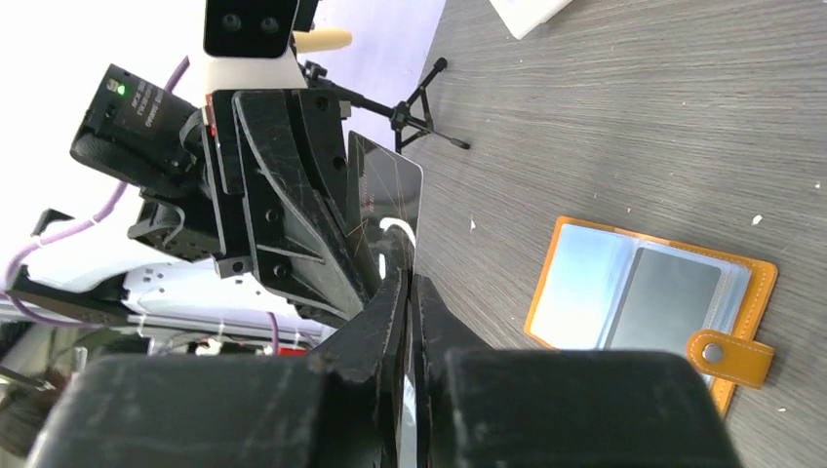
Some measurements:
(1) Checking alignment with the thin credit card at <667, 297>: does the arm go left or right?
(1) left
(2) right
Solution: 2
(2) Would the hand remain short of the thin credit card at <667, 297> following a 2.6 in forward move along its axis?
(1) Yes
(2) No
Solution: 2
